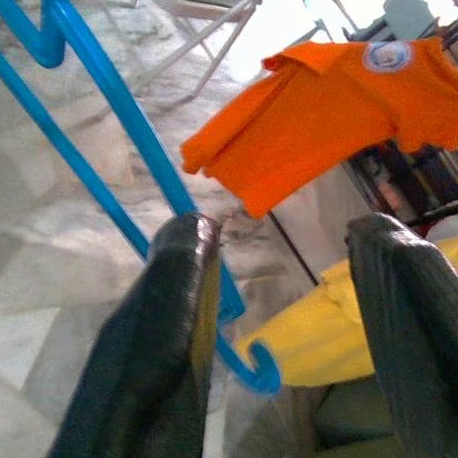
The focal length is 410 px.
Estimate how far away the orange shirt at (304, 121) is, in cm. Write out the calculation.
Actual size ≈ 52.1 cm
Edge pixels: (183, 164), (456, 68)
Size in pixels = √((456 − 183)² + (164 − 68)²) = 289 px
Depth = focal length × actual size / size in pixels = 410 × 52.1 / 289 = 73.9 cm
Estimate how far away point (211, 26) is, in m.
1.04
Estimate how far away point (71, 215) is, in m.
0.94
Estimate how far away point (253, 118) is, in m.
0.75
